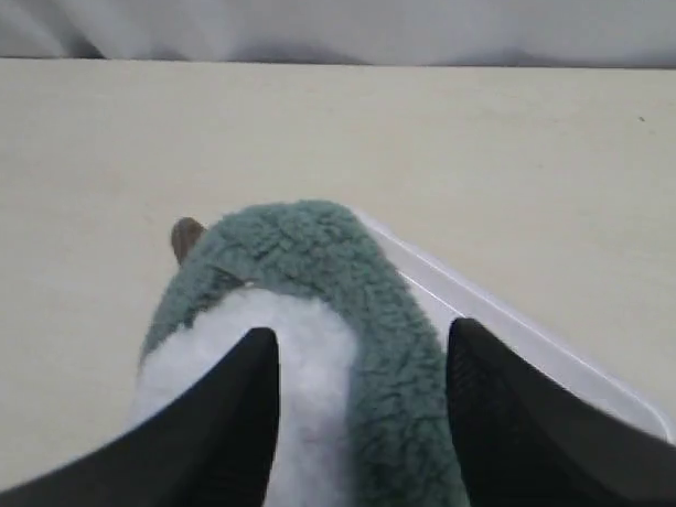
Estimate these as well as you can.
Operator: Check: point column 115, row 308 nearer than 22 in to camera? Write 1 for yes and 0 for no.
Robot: 1
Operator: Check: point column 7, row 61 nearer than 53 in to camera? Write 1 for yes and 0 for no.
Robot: 1
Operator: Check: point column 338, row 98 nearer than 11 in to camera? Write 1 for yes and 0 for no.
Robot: 0
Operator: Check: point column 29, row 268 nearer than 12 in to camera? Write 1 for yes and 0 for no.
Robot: 0
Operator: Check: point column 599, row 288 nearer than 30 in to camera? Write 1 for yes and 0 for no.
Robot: 1
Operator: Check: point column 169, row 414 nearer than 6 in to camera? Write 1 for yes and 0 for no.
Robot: 1
